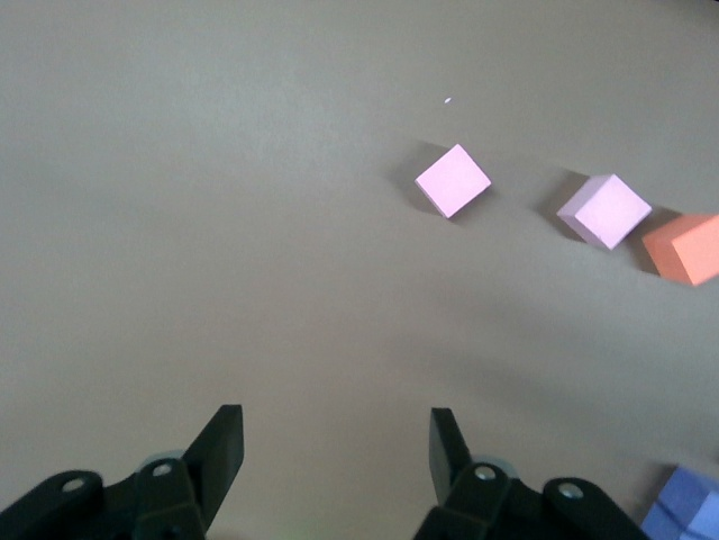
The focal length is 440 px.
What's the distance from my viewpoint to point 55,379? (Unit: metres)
0.646 m.
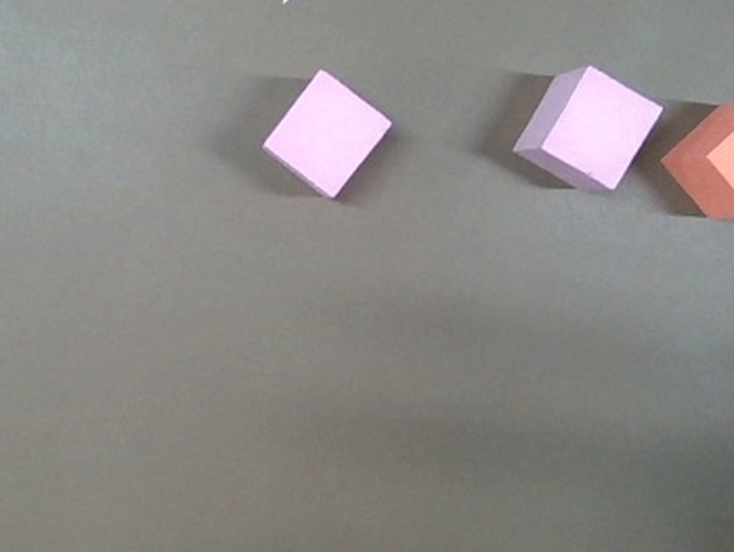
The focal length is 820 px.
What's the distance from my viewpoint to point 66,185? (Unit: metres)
0.580 m.
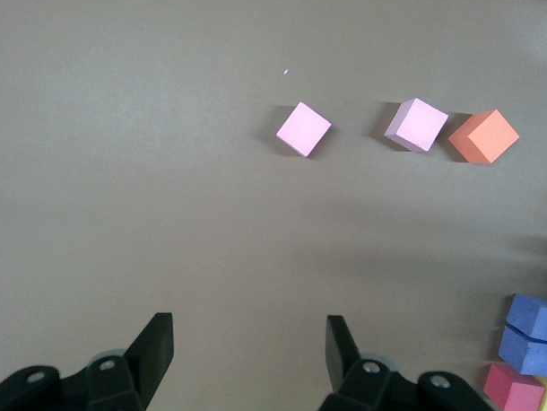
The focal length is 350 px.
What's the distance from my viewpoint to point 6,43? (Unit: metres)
0.573 m.
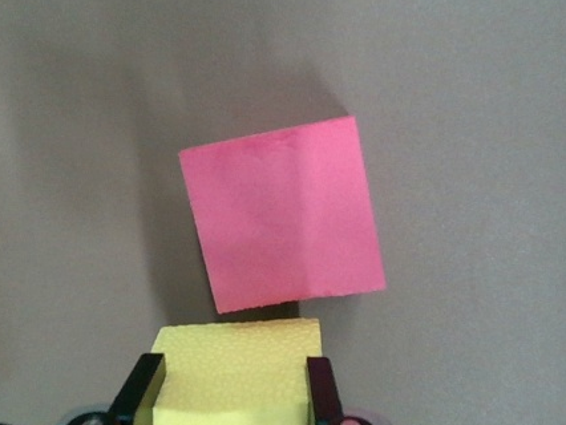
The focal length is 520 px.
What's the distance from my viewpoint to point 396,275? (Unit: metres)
0.235 m.
